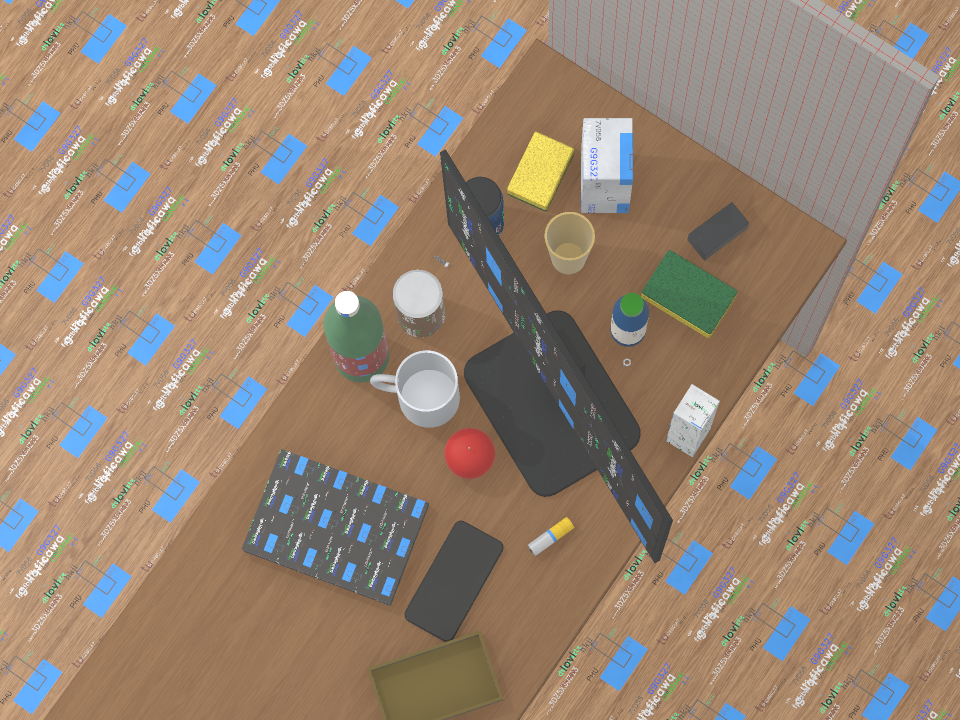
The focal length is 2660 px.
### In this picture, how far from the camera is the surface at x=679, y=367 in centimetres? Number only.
361

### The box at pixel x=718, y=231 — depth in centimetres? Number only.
362

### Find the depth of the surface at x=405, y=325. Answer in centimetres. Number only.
358

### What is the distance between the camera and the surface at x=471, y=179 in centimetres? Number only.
354

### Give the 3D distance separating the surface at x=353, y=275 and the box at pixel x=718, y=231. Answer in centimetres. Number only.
108

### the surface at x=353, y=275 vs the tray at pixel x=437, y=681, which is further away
surface at x=353, y=275

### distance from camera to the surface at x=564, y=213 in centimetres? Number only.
355

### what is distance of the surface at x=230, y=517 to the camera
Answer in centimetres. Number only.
358

